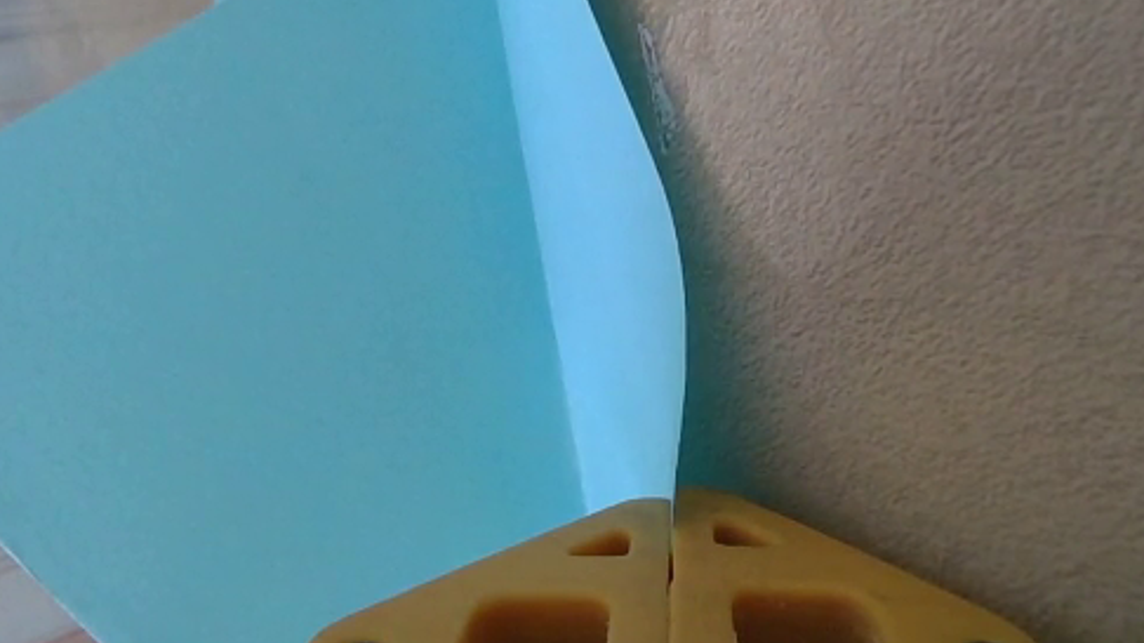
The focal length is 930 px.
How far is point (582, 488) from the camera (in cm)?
11.0
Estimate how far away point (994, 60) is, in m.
0.061
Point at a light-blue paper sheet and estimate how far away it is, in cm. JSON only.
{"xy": [302, 312], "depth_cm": 10.3}
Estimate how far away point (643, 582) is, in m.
0.072
